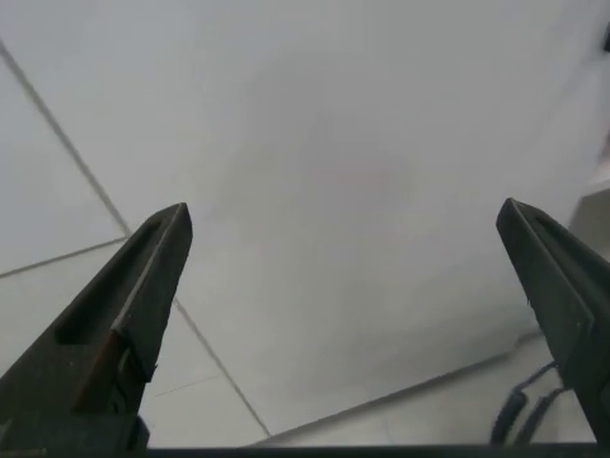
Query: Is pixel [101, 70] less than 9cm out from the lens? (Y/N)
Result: N.
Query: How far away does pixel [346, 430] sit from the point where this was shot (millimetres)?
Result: 650mm.
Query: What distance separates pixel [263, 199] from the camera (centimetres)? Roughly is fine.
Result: 26cm.
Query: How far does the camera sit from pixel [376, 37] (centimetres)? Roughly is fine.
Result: 21cm.
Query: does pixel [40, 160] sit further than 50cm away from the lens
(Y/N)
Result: N.
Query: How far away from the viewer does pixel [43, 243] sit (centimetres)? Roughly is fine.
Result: 24cm.
